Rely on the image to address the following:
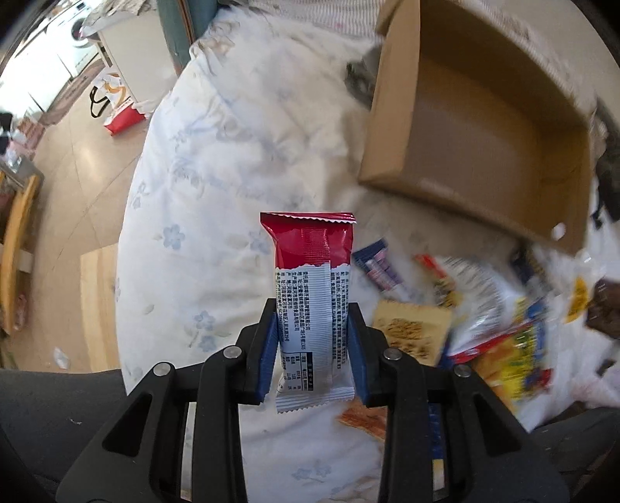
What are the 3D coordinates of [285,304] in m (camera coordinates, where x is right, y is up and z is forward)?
(-0.012, -0.025, 0.104)

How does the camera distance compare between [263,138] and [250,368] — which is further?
[263,138]

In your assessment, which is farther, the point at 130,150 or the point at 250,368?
the point at 130,150

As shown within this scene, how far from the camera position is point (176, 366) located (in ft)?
0.485

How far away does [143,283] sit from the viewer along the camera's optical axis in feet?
0.537

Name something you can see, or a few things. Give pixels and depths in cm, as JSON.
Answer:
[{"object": "box", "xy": [484, 128], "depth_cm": 20.0}, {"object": "red packet", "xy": [314, 293], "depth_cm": 10.4}, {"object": "bed", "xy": [217, 185], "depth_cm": 18.9}]

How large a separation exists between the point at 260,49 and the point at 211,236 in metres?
0.292

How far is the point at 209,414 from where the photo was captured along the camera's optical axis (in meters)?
0.048

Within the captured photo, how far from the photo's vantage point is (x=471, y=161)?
207 millimetres

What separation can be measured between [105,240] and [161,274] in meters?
0.747

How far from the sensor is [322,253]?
106 mm

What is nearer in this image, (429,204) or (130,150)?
(429,204)

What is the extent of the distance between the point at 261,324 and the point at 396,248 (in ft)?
0.461

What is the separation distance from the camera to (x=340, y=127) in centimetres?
21.2

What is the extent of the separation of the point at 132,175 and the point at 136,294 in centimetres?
77.8

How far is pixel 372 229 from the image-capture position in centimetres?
19.6

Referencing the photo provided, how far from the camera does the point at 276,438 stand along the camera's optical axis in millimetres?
139

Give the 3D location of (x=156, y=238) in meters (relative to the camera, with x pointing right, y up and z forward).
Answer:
(-0.133, 0.008, 0.174)
